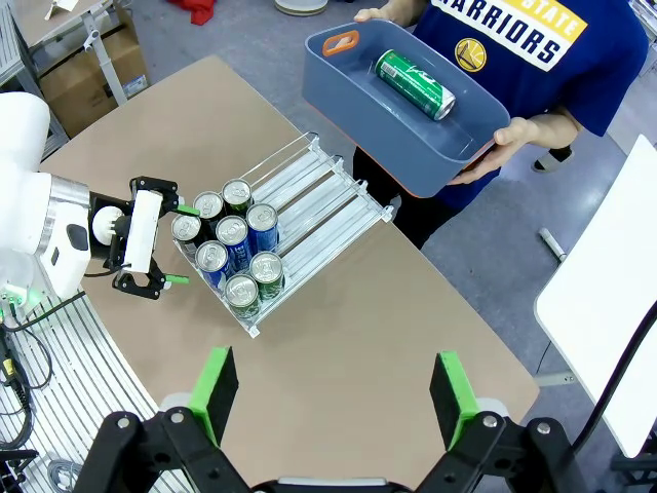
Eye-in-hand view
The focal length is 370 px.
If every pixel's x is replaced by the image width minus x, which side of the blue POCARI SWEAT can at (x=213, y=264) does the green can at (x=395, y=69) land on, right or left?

Left

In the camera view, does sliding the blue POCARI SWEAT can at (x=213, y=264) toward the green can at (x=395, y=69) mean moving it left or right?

Right

